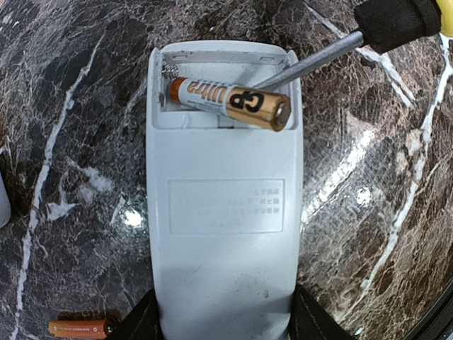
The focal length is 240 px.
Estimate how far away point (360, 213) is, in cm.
9.5
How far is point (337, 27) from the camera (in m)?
0.091
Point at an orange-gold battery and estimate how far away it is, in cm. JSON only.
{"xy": [266, 110], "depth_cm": 6.2}
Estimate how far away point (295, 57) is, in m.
0.079
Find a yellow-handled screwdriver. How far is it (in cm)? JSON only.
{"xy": [391, 24], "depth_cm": 3.7}
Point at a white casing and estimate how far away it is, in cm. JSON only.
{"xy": [225, 185], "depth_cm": 7.7}
